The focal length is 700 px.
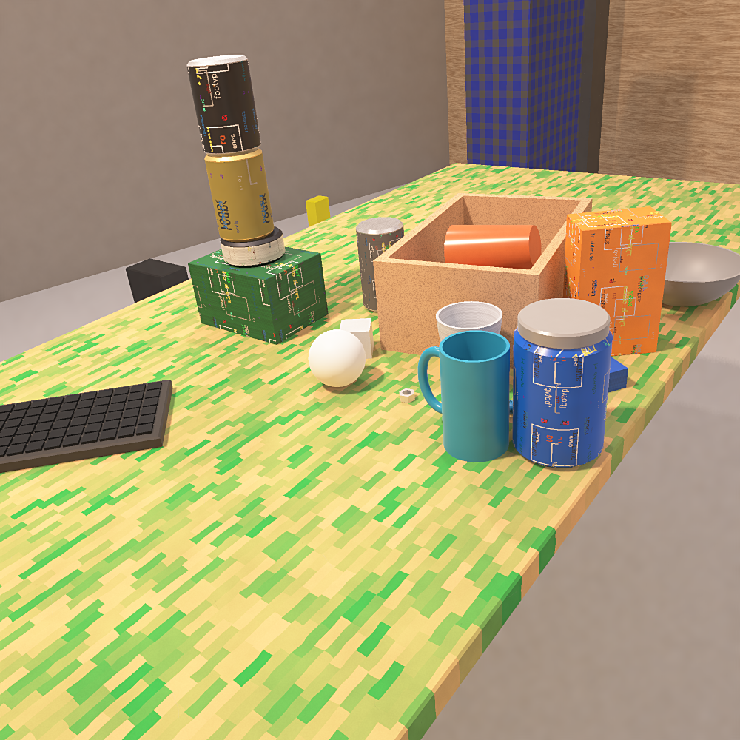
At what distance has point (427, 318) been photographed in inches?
33.49

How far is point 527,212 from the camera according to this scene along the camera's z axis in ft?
3.380

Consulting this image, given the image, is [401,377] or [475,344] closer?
[475,344]

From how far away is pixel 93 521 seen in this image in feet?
2.133

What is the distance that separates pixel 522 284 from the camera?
0.775 metres

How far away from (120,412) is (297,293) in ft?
0.946

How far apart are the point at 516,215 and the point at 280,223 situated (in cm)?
342.8

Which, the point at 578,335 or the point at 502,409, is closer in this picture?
the point at 578,335

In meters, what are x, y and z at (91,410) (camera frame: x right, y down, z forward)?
(-0.318, 0.046, 0.804)

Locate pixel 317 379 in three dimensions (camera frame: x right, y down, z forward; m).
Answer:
(-0.063, 0.012, 0.848)

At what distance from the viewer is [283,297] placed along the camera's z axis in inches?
36.69

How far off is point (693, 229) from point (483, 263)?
20.34 inches

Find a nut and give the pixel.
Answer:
[407, 395]

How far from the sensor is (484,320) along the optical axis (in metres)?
0.790

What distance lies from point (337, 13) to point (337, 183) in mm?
981

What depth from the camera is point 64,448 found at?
73.9cm

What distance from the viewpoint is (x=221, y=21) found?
3.749m

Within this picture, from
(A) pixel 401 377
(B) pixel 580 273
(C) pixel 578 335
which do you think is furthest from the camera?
(A) pixel 401 377

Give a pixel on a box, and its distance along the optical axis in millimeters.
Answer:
(260, 294), 916 millimeters
